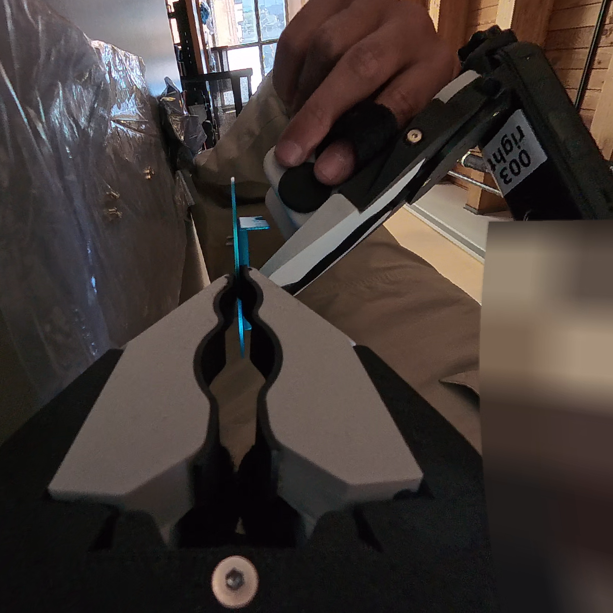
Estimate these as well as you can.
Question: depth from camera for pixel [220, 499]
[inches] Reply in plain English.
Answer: The z-distance from the camera to pixel [220, 499] is 5.4 in.

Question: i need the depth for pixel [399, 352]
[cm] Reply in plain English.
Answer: The estimated depth of pixel [399, 352] from the camera is 34.3 cm.

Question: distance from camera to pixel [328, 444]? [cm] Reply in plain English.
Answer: Pixel [328, 444] lies at roughly 7.3 cm from the camera.

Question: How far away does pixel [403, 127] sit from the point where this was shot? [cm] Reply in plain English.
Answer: The estimated depth of pixel [403, 127] from the camera is 19.8 cm.

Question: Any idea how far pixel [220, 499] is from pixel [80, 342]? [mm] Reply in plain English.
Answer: The distance of pixel [220, 499] from pixel [80, 342] is about 75 mm.

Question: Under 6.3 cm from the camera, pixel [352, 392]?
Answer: nope

